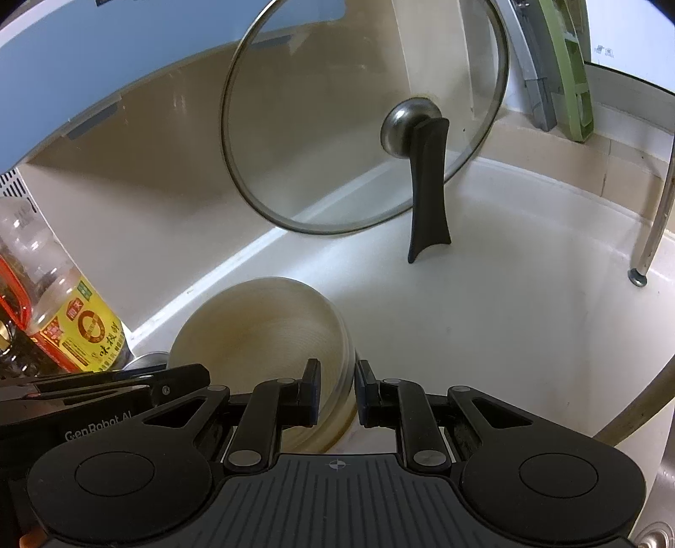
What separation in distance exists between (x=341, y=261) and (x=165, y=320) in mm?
212

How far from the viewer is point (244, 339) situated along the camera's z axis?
0.642ft

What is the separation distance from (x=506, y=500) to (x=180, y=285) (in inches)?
12.88

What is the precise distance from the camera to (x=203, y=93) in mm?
230

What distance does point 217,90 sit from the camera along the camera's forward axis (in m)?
0.24

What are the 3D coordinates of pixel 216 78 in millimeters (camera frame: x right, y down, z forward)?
(-110, -196, 229)

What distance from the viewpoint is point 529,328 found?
25.3 centimetres

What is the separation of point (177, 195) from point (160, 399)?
20.0 centimetres

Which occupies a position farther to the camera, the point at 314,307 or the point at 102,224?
the point at 102,224

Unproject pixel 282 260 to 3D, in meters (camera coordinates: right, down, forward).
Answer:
(-0.061, -0.035, 0.363)

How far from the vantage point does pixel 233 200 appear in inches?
11.97

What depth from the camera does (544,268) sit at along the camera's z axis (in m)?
0.30

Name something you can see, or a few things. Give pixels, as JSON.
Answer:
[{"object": "glass lid", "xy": [337, 126]}]

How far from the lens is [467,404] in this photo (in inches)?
3.05

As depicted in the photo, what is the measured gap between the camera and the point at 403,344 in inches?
10.97

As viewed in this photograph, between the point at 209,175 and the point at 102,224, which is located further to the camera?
the point at 209,175

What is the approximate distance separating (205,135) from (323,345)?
8.73 inches

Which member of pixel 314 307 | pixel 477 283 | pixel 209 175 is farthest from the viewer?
pixel 477 283
